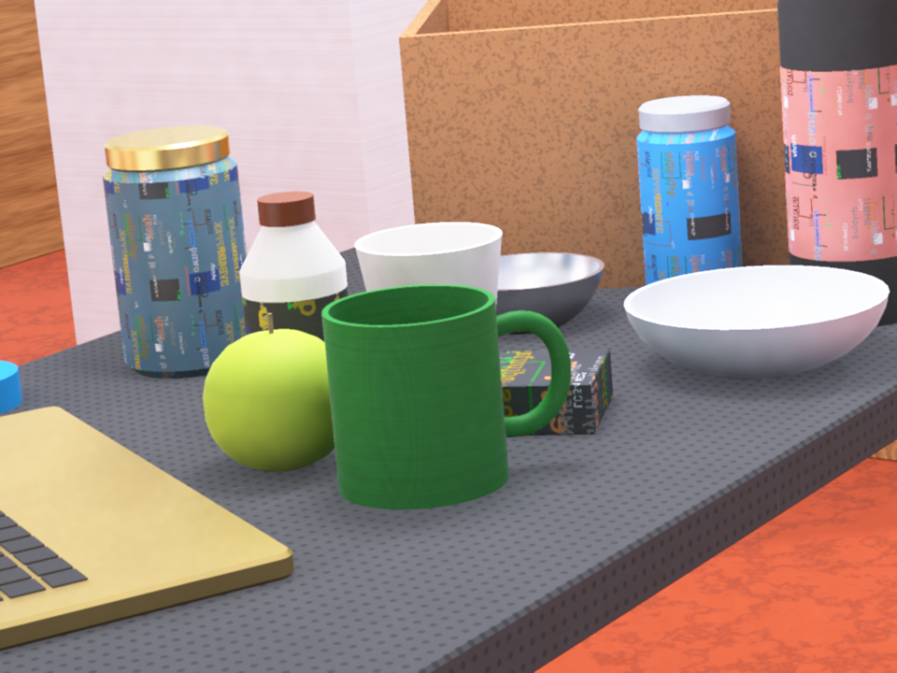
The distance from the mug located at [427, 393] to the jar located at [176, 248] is 0.31 metres.
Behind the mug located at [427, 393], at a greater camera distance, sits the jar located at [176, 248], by 0.26 metres.
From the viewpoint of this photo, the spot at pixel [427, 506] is 1.13 metres away.
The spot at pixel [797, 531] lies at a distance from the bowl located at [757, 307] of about 1.57 metres.
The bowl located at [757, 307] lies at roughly 1.38 metres from the camera.
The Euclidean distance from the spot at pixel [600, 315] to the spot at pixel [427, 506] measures 0.37 metres.
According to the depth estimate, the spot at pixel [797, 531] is 2.91 metres from the camera.
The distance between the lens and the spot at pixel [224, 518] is 1.10 metres.
